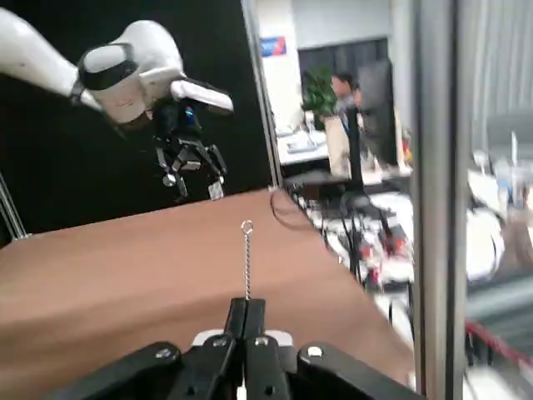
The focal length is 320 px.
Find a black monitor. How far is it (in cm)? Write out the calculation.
Pixel: (378, 137)
Edge pixels: (374, 63), (380, 164)
Size in the image = √((380 - 374)² + (164 - 63)²) = 101 px
Physical size ≈ 33.6 cm
Depth = focal length × physical size / size in the image = 320 × 33.6 / 101 = 106.5 cm
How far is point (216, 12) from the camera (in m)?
1.24
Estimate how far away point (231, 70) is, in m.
1.31
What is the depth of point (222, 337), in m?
0.11
